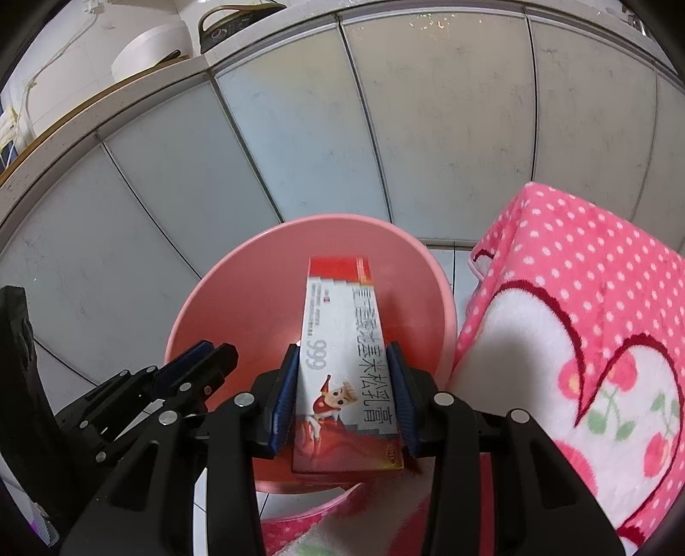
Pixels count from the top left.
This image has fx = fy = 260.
Query: How far back from the lens is point (x=342, y=329) in centimetres? Just the number.
Result: 12.4
Query: Which is farther out, point (x=247, y=154) or point (x=204, y=245)?
Result: point (x=247, y=154)
Query: Is point (x=304, y=159) or is point (x=453, y=329) the farther one from the camera?
Result: point (x=304, y=159)
Query: How far away does point (x=398, y=262) sit from the point where this was shot in centimetres? Just the number.
Result: 20.6
Query: Tell me the distance from the viewpoint to point (x=297, y=268). Measure in centimetres. Just the number.
Result: 27.1
